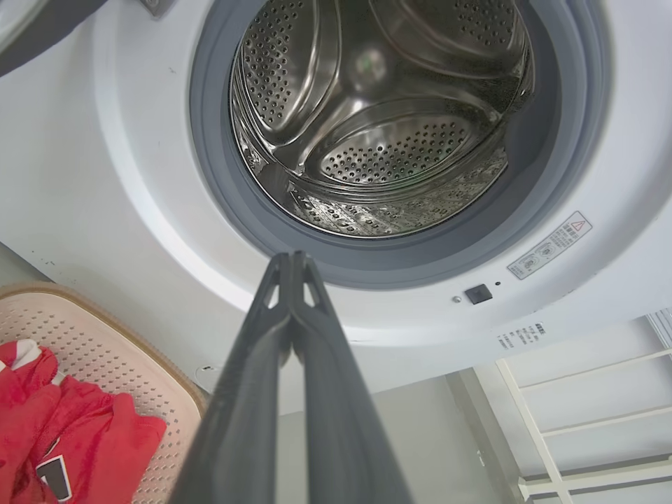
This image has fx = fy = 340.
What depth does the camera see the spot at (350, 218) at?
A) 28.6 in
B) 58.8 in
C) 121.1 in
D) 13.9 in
A) 28.6 in
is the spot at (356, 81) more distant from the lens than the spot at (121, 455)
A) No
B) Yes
B) Yes
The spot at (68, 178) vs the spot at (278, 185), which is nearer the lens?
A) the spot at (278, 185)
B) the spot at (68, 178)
B) the spot at (68, 178)
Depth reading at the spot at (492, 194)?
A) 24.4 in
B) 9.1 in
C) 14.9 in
C) 14.9 in
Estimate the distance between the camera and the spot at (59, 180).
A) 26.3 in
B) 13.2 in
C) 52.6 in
B) 13.2 in
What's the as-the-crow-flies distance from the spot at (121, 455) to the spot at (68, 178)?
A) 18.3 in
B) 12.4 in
B) 12.4 in
